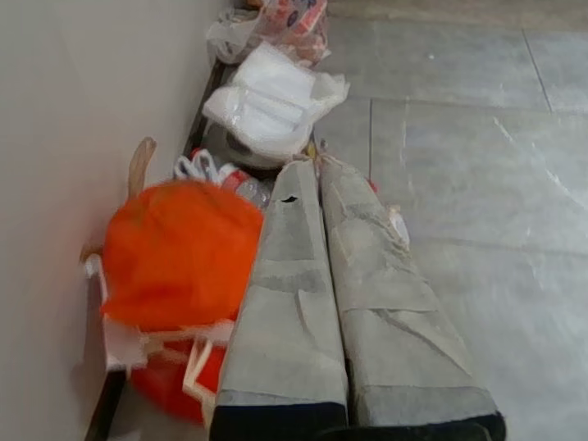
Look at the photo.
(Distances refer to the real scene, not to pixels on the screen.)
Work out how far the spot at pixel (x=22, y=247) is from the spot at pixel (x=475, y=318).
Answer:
675 millimetres
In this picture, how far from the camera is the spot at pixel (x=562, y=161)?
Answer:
1118 millimetres
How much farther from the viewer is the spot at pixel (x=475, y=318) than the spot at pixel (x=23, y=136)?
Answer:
382 millimetres
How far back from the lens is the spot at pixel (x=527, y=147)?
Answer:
1147 millimetres
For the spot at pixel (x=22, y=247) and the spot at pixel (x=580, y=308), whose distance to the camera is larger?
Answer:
the spot at pixel (x=580, y=308)
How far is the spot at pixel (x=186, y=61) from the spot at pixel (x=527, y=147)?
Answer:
728 millimetres
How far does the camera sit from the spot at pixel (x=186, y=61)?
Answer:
1014 millimetres
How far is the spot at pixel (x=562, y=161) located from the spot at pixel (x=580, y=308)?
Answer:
358 millimetres
